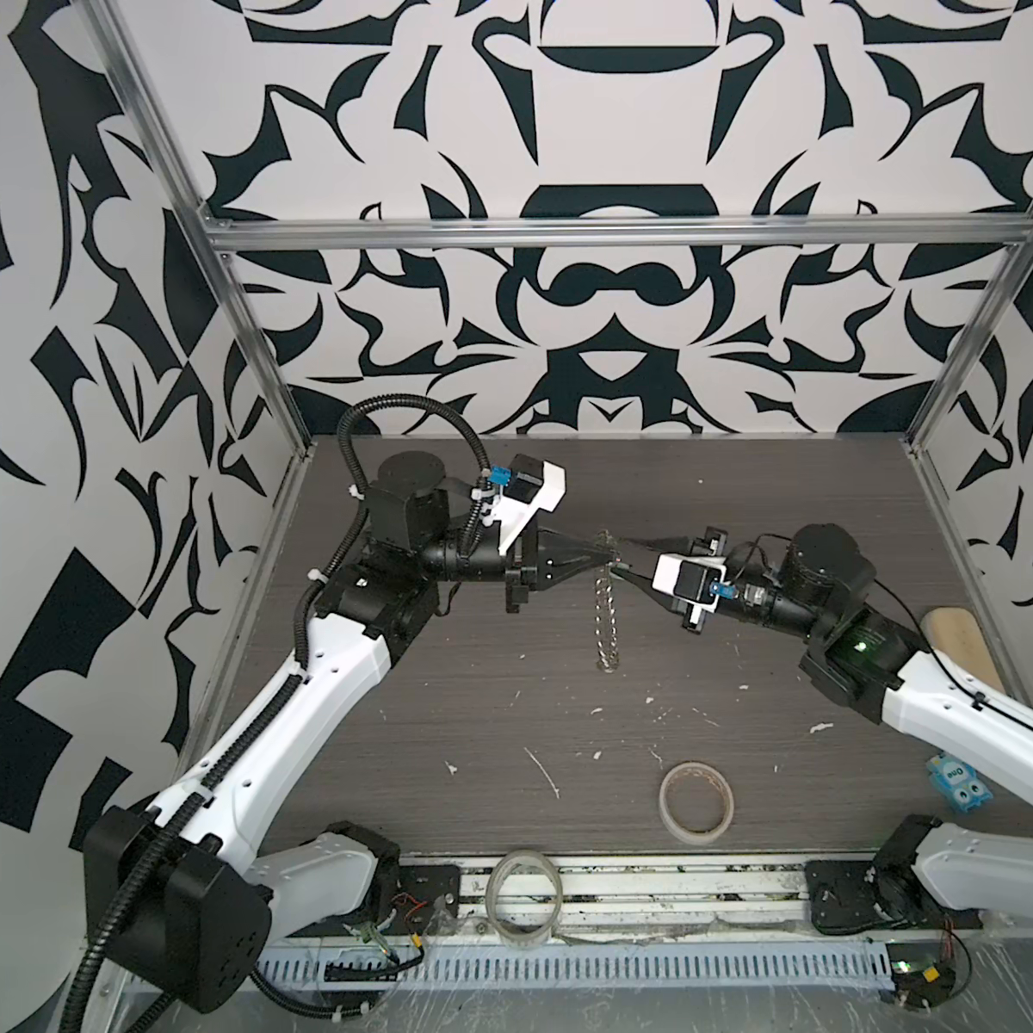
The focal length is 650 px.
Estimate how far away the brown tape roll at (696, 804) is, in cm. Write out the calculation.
Endpoints: (657, 804), (734, 804)
True size ≈ 10.0 cm
Size in the image = 734 - 657 = 77 px
Distance = focal length * true size / size in the image = 650 * 10.0 / 77 = 84.4 cm
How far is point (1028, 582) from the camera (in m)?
0.969
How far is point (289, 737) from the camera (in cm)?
45.3
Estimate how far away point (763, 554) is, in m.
0.585
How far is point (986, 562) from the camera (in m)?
1.097
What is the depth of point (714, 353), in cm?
113.4
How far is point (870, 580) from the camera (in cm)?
52.7
